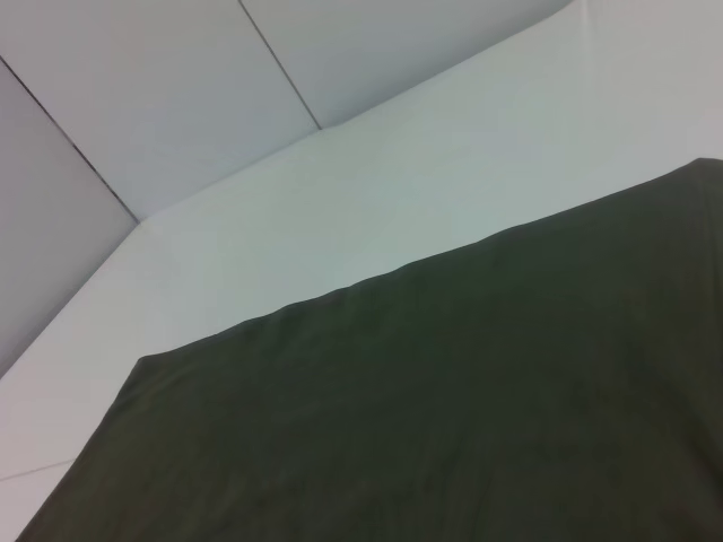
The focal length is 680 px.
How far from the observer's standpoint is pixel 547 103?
63.3 cm

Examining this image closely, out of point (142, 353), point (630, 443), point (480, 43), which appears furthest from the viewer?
point (480, 43)

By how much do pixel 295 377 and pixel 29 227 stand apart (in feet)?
2.463

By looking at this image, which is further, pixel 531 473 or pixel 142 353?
pixel 142 353

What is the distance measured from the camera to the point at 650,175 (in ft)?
1.445

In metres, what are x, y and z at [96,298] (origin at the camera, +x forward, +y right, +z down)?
(0.982, -0.387, 0.037)

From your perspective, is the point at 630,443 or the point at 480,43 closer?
the point at 630,443

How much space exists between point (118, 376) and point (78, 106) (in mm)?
587

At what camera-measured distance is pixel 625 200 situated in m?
0.432

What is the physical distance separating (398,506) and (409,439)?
41 mm

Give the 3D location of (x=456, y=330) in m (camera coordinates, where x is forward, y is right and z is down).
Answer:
(0.416, 0.054, 0.035)

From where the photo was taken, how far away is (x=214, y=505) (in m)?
0.416

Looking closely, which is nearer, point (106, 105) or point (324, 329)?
point (324, 329)

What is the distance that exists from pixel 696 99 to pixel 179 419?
0.448m

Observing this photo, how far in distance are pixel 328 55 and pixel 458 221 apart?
0.508m

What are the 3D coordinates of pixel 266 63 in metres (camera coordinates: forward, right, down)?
(0.984, -0.146, -0.299)

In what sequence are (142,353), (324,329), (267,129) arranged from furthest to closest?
1. (267,129)
2. (142,353)
3. (324,329)

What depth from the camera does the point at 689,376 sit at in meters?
0.294

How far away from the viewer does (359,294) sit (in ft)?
1.738

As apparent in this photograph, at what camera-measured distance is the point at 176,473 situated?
47.0 centimetres

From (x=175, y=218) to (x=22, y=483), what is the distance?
561 millimetres

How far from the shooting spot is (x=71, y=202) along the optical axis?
3.686 ft

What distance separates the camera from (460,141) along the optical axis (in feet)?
2.223
